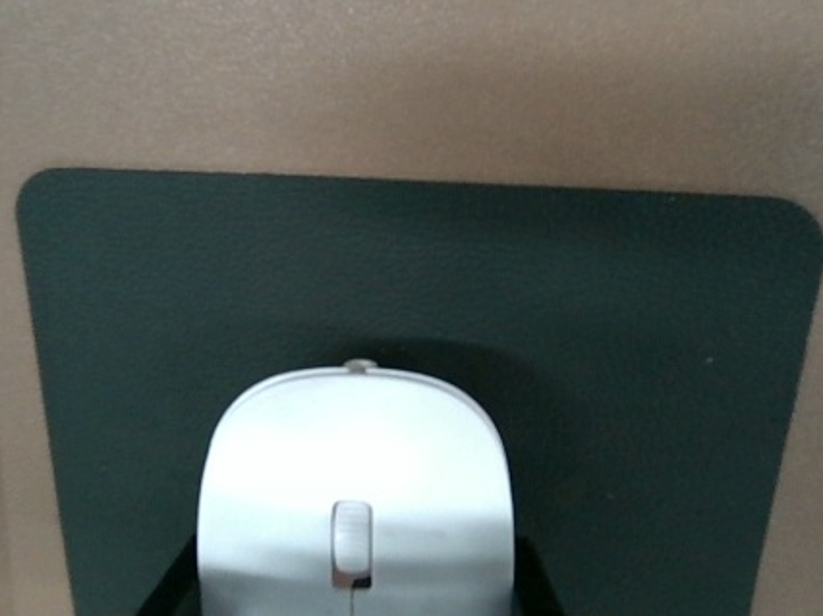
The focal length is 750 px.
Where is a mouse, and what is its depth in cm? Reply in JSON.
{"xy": [356, 504], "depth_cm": 12.5}
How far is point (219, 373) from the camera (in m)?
0.16
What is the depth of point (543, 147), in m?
0.14
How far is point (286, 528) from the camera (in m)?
0.13
